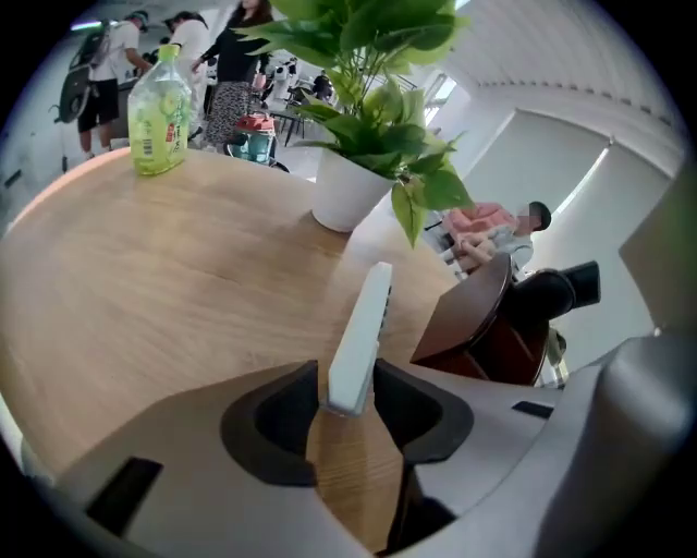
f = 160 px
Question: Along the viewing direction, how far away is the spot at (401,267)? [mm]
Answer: It's 250 mm away.

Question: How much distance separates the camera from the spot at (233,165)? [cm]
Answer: That's 23.2 cm.

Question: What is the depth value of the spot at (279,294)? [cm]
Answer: Its depth is about 13.9 cm.

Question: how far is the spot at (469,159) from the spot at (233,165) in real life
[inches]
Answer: 137.0 in or so.

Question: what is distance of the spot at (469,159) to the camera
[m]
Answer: That's 2.046 m.

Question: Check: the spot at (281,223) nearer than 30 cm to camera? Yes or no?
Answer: yes

